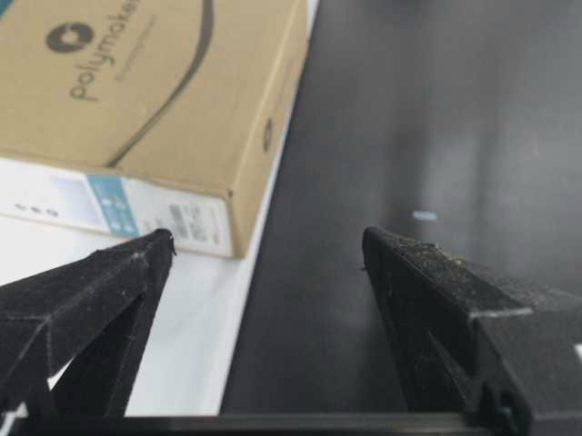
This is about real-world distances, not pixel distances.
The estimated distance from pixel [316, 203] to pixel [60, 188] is 17.8 centimetres.
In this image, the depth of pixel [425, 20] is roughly 55.1 centimetres.
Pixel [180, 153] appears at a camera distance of 34.0 centimetres.
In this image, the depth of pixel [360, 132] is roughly 47.0 centimetres.
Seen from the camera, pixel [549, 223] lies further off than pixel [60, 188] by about 6.3 centimetres.
